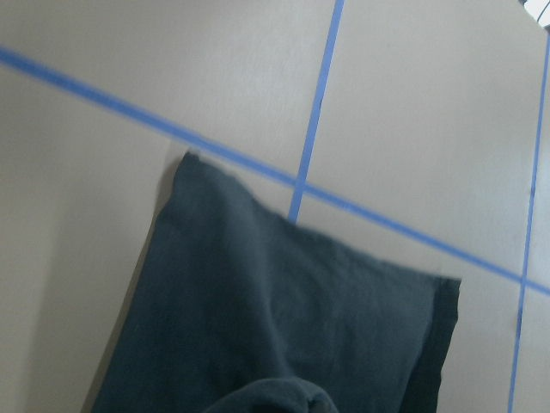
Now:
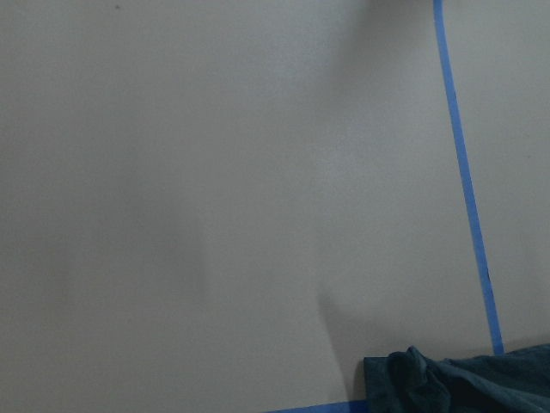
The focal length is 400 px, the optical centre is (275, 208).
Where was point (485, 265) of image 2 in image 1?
[321, 96]
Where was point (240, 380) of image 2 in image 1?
[76, 52]
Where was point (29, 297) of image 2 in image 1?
out of view
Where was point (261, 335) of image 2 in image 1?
[111, 31]
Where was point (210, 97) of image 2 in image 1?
out of view
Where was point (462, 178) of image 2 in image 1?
[330, 28]
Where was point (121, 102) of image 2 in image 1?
out of view
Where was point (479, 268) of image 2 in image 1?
[316, 95]
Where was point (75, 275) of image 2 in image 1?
out of view
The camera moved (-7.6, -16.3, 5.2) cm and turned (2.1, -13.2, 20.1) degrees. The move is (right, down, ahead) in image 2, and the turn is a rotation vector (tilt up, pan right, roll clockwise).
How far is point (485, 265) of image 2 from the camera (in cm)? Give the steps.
In image 1: (321, 96)
Lens distortion: small
With the camera's turn undone = (321, 96) rotated by (-2.1, 13.2, -20.1) degrees = (374, 81)
Disparity in y = 81 - 265 = -184 px
Pixels from centre = 81 - 208 = -127 px
Depth = (focal length × move down - pixels from centre × move ahead) / disparity = (400 × (-16.3) - (-127) × 5.2) / (-184) = (-6520 - (-660.4)) / (-184) = -5859.6 / (-184) = 31.8 cm
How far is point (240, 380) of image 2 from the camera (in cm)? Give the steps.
In image 1: (76, 52)
Lens distortion: small
With the camera's turn undone = (76, 52) rotated by (-2.1, 13.2, -20.1) degrees = (147, 136)
Disparity in y = 136 - 380 = -244 px
Pixels from centre = 136 - 208 = -72 px
Depth = (focal length × move down - pixels from centre × move ahead) / disparity = (400 × (-16.3) - (-72) × 5.2) / (-244) = (-6520 - (-374.4)) / (-244) = -6145.6 / (-244) = 25.2 cm
